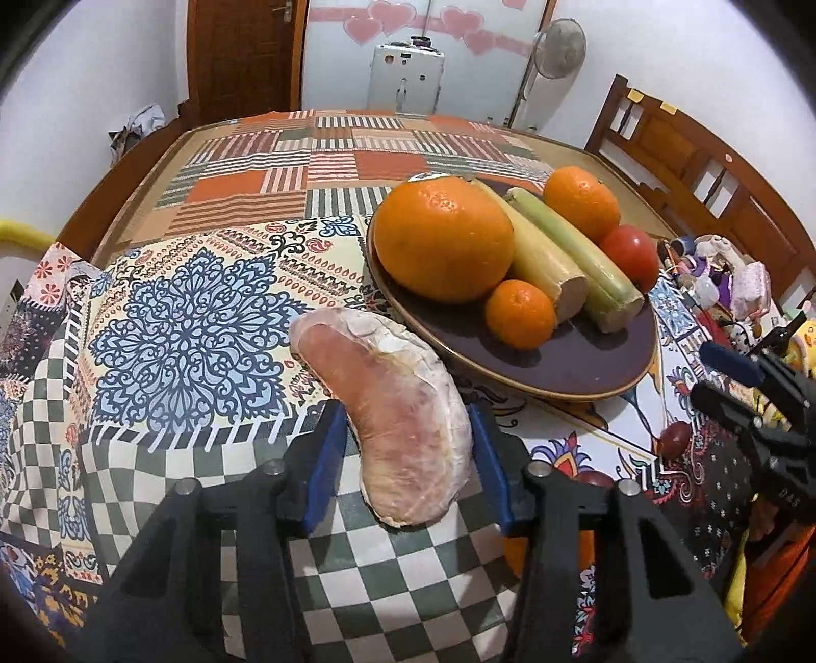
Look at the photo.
If x were measured leftward from the right edge, which of the red tomato at pixel 627,245 and the image centre would have the higher x, the centre or the object?
A. the object
B. the centre
-> B
Which way should I push the red tomato at pixel 627,245 to get it farther from the orange at pixel 443,238: right or left, from the camera's view?
A. right
B. left
-> A
